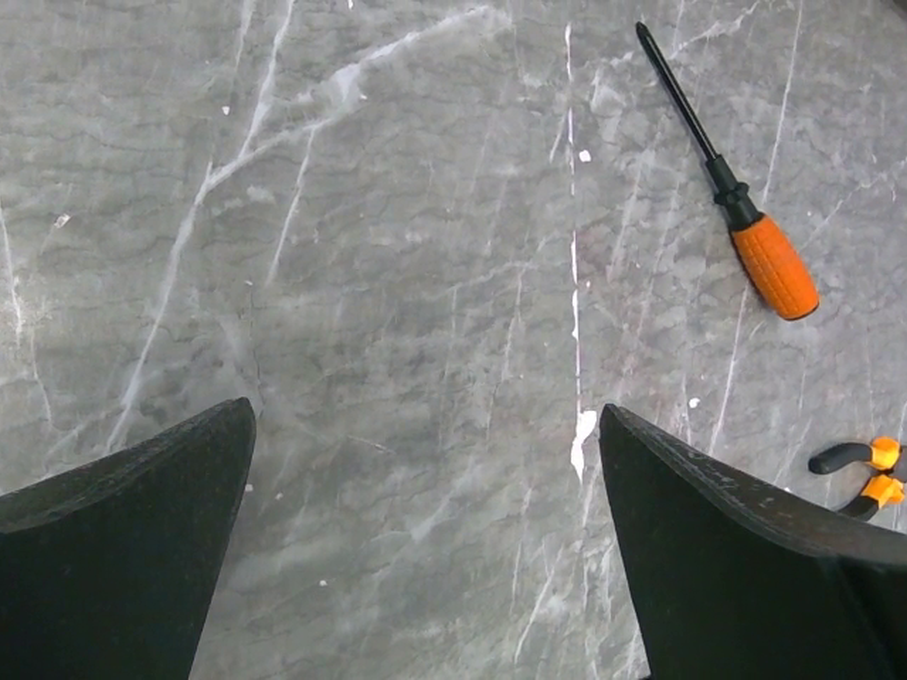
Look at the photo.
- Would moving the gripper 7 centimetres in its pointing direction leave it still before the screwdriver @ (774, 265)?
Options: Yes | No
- Yes
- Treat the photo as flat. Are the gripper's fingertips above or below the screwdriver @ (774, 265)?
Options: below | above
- below
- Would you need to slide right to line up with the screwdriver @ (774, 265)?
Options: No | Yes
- Yes
